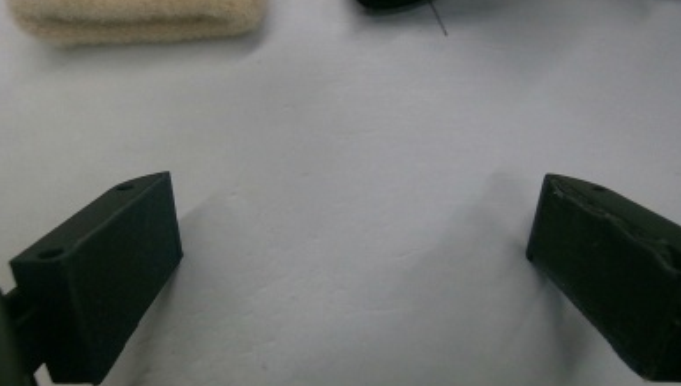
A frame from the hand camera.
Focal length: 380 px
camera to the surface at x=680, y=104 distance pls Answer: It's 12.6 cm away.
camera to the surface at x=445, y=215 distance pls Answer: It's 10.4 cm away.
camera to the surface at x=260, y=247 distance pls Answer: It's 9.7 cm away.
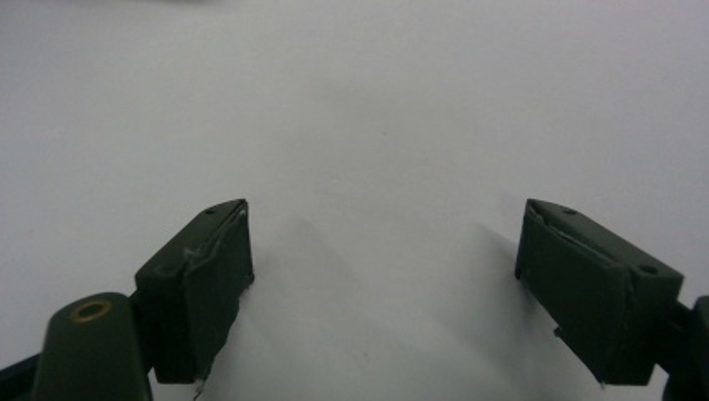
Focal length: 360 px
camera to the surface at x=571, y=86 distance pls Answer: It's 14.2 cm away.
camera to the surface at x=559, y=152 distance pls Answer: It's 12.5 cm away.
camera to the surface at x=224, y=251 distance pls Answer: It's 7.4 cm away.
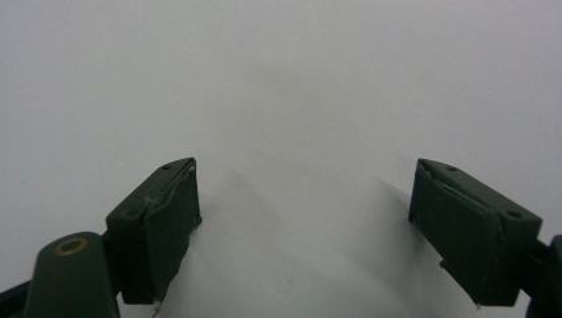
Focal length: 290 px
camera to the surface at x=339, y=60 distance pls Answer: It's 14.4 cm away.
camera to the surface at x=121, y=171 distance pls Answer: It's 11.3 cm away.
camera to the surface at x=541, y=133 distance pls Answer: It's 12.6 cm away.
